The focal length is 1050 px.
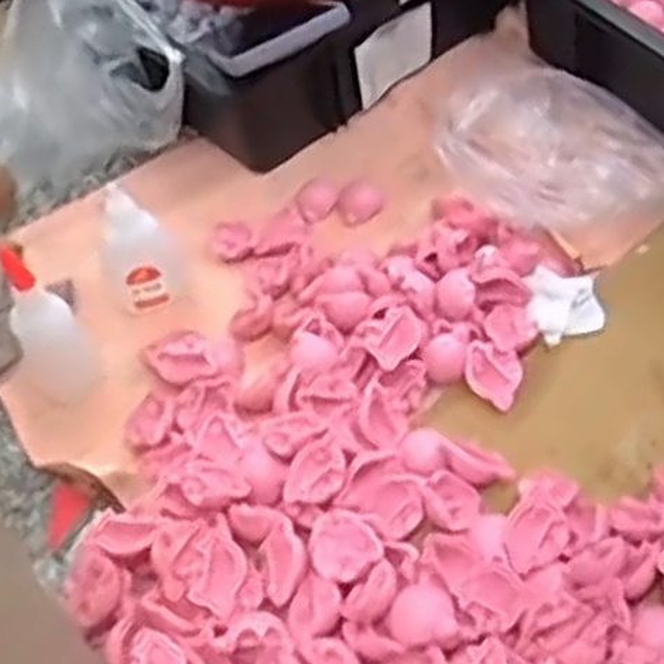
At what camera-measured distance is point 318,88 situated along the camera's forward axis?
0.69 m

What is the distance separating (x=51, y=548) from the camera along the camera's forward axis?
1.858ft

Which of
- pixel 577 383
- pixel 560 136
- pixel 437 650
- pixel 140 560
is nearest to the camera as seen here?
pixel 437 650

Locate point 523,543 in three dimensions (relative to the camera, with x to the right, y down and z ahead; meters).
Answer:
(0.089, 0.096, 0.490)

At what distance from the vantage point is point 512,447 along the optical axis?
549mm

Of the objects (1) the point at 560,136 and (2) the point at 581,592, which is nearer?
(2) the point at 581,592

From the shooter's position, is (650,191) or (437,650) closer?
(437,650)

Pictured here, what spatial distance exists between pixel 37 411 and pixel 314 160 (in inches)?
9.57

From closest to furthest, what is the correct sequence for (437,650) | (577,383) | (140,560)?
1. (437,650)
2. (140,560)
3. (577,383)

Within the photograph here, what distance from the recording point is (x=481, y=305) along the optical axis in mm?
593

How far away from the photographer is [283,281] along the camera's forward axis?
0.65 meters

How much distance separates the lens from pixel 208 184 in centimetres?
72.3

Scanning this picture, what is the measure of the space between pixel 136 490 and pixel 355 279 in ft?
0.54

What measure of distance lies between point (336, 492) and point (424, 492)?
0.139 ft

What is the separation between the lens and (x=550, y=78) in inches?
26.26

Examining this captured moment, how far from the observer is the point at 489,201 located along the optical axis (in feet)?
1.98

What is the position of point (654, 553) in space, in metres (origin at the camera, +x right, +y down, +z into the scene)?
(0.147, 0.100, 0.478)

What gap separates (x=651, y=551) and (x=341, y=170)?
34.6 cm

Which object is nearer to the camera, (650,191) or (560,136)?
(650,191)

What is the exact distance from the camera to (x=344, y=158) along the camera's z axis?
0.72 m

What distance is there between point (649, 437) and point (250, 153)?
32.4 centimetres

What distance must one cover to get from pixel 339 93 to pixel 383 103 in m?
0.05

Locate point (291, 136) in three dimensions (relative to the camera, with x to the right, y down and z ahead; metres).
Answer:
(-0.027, -0.134, 0.713)
